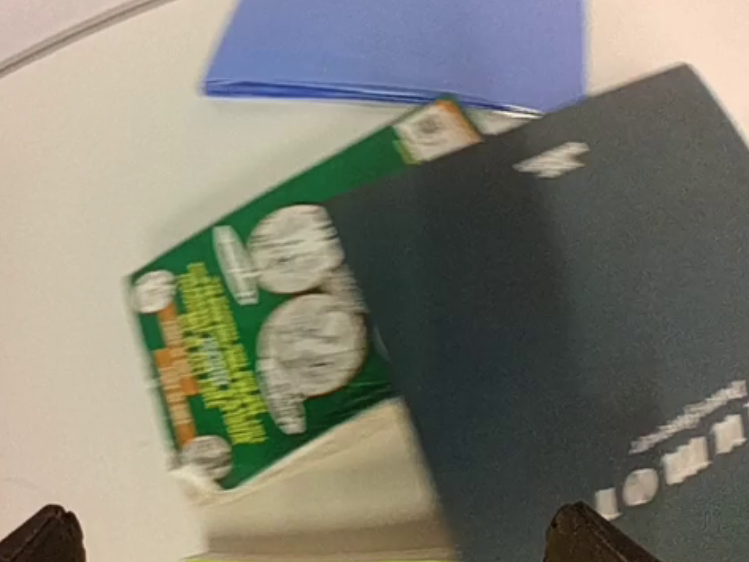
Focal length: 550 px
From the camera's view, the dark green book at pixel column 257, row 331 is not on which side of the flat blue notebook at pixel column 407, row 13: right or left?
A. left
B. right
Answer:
B
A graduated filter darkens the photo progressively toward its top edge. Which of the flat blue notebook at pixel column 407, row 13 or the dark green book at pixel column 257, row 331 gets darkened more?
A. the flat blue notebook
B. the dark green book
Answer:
A
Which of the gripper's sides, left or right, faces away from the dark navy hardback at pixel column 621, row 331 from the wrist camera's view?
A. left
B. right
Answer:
A
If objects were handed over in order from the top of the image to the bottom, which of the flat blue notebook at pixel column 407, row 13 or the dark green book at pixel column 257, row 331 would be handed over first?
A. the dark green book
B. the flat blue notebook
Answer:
B
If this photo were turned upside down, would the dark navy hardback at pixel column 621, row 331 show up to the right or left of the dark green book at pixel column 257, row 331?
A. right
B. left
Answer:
B
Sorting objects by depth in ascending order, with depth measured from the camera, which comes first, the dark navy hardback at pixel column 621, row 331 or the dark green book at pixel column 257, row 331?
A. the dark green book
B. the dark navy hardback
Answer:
B
